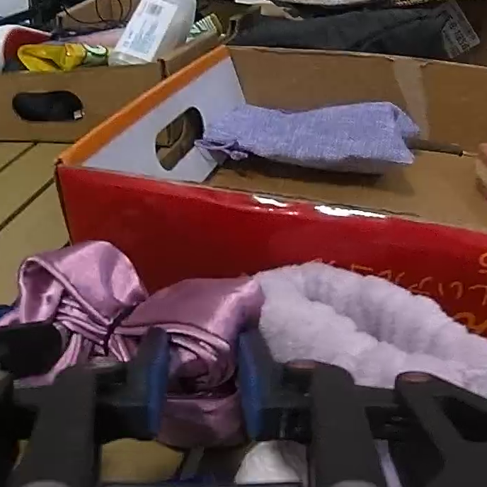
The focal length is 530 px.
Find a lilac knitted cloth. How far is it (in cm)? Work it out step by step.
Pixel: (340, 138)
Edges: (202, 138), (410, 138)
Span in the image = 410 - 202 = 208 px
Real span ≈ 13.5 cm
Distance from the camera = focal length × real span / span in the image = 530 × 13.5 / 208 = 34.4 cm
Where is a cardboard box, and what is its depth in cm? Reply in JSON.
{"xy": [419, 224], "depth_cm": 17.3}
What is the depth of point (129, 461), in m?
0.176
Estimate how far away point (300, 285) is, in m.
0.161
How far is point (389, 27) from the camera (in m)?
0.392
